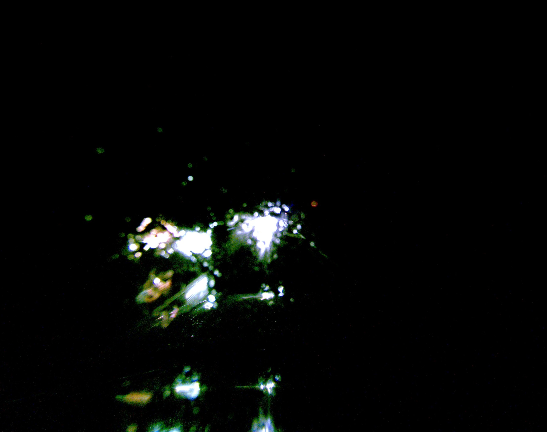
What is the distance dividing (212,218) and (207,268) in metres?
3.86

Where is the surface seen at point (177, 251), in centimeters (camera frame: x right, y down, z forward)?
(-360, 129, 735)

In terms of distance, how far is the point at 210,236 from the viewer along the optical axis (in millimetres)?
7887

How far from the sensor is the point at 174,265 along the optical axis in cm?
714

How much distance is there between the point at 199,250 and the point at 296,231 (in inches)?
537

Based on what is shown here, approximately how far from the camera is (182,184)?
5384 cm

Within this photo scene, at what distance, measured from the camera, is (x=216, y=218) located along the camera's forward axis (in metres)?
9.62

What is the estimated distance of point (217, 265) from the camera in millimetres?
6744

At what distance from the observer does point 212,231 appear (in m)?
7.97

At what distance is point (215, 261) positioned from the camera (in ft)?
22.1

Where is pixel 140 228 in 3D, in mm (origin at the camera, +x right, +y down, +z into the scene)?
(-26539, 2569, 39638)

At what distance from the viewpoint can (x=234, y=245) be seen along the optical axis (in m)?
10.1

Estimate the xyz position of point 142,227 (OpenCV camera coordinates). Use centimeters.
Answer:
(-2790, 259, 4237)

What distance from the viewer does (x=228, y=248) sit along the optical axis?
9488mm
